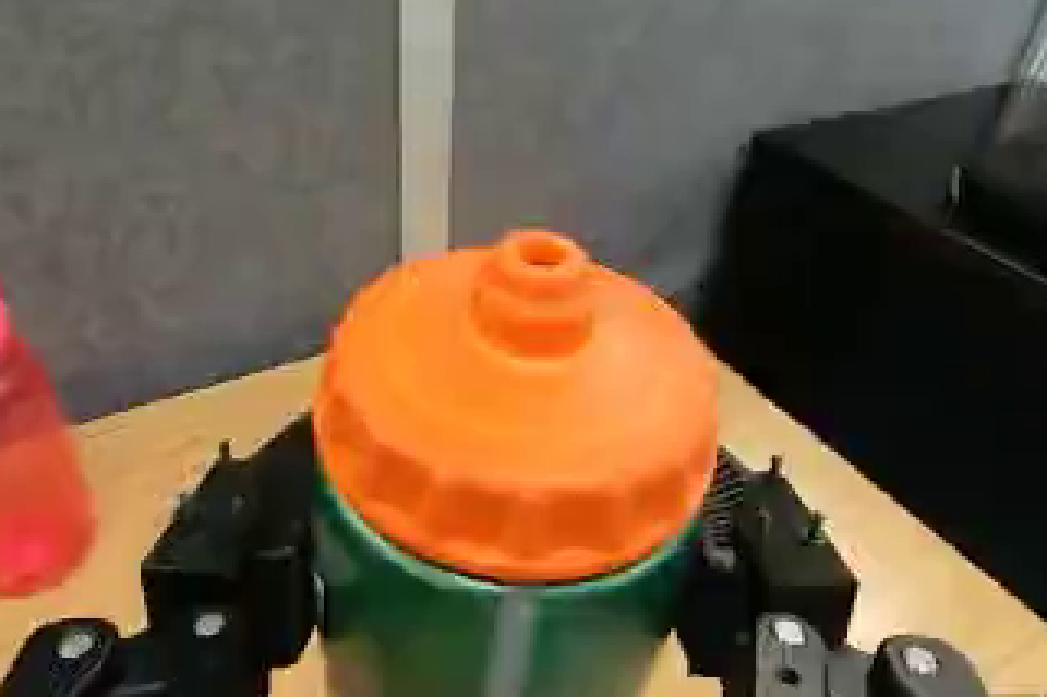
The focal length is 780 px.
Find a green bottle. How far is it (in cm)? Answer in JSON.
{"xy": [515, 404], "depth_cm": 11.5}
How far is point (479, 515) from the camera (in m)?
0.112
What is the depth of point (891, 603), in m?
0.438
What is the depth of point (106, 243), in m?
0.494
